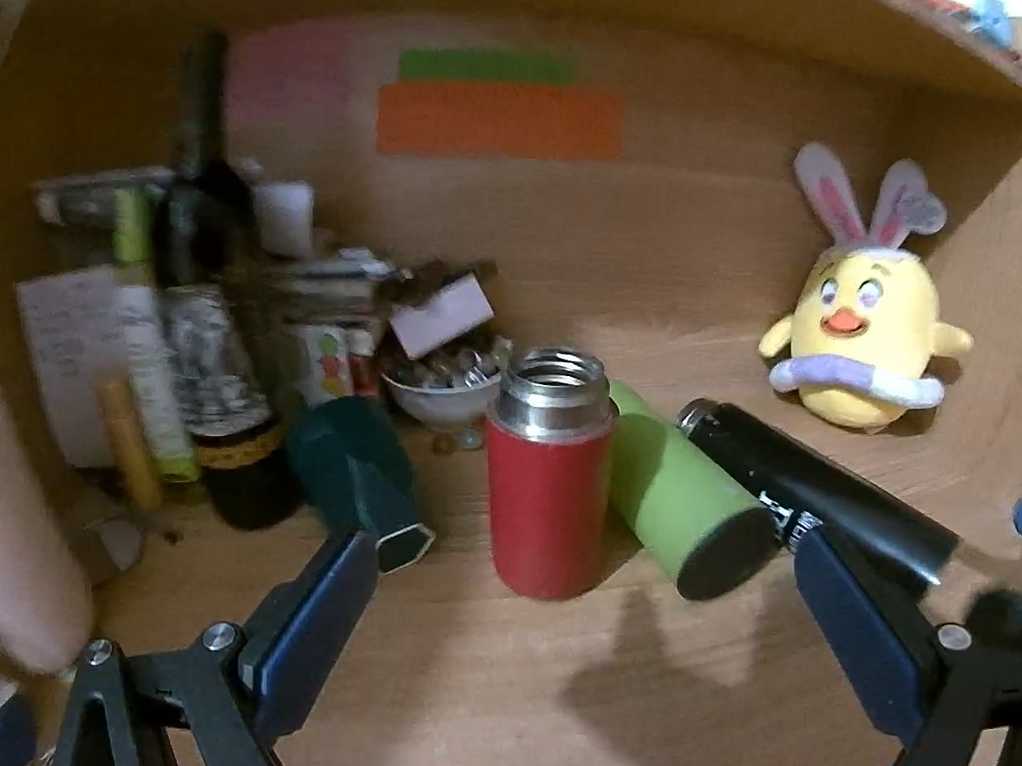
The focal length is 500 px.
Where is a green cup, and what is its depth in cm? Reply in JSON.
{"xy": [682, 500], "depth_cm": 25.8}
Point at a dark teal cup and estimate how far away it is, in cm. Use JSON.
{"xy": [358, 476], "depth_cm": 24.7}
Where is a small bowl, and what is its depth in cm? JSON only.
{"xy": [447, 397], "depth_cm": 35.7}
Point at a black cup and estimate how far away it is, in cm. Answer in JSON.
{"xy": [825, 492], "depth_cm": 27.1}
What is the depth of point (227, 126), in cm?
30.7
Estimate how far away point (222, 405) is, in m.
0.23
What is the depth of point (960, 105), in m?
0.34
